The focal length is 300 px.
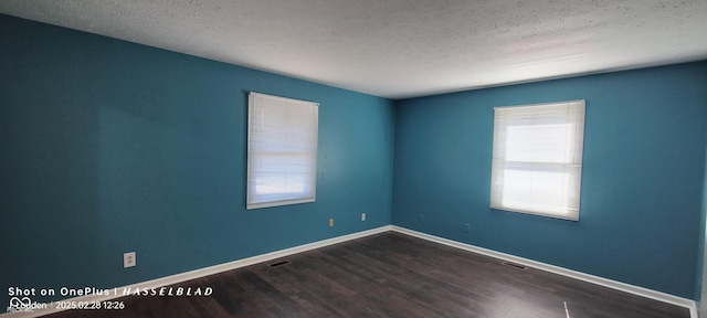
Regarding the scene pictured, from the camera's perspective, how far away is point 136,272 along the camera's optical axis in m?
2.70

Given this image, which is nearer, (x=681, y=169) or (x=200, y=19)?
(x=200, y=19)

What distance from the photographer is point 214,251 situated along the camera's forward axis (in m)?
3.18

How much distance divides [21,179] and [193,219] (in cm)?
126

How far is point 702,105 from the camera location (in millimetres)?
2680

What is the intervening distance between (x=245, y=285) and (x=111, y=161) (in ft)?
5.34

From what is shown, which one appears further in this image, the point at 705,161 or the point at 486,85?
the point at 486,85

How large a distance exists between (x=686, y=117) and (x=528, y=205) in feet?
5.31

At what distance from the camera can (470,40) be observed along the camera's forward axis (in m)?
2.36

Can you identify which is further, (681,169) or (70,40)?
(681,169)

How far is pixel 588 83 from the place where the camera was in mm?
3256

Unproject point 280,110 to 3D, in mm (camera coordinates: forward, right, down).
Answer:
(3621, -893, -584)

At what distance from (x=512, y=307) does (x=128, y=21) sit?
12.7ft

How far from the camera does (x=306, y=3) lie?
1825 mm

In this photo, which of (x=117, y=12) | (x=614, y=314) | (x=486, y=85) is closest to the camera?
(x=117, y=12)

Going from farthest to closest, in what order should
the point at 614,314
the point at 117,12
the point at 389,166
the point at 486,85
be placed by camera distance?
the point at 389,166 > the point at 486,85 > the point at 614,314 > the point at 117,12

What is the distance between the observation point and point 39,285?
2.30m

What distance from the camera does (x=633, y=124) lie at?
3.00 meters

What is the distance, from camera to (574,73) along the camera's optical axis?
126 inches

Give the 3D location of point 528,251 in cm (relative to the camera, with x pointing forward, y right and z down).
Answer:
(368, 216, 114)

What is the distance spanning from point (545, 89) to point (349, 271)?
3129 mm

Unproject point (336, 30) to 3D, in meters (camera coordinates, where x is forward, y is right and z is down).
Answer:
(2.22, -0.13, -0.96)

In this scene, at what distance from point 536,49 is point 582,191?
181 cm
